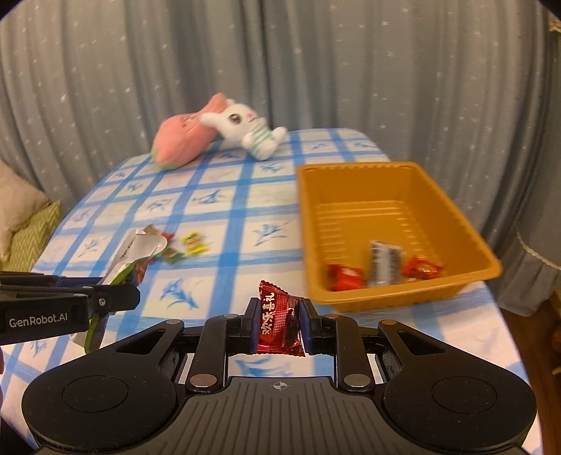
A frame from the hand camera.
**Question:** Quick one: how much further out is the surface at (226, 172) than the surface at (281, 266)? I need it in centimetres.
**Answer:** My estimate is 23.2 centimeters.

**Question:** What's the length of the vector from the surface at (196, 173) to the surface at (426, 356)? I need it in centimetres.
**Answer:** Close to 61.5 centimeters.

**Question:** hey which is further back, the surface at (196, 173) or the surface at (437, 188)
**Answer:** The surface at (196, 173).

**Question:** How far from the camera would you say the surface at (128, 47) is? I need it in centimetres.
**Answer:** About 56.9 centimeters.

**Question:** Say whether the surface at (164, 49) sits closer to the lens than the surface at (426, 356) does.
**Answer:** No.

**Question:** Straight-line distance, the surface at (226, 172) to the surface at (281, 266)? I need it in centimetres.
**Answer:** I'd say 32.4 centimeters.

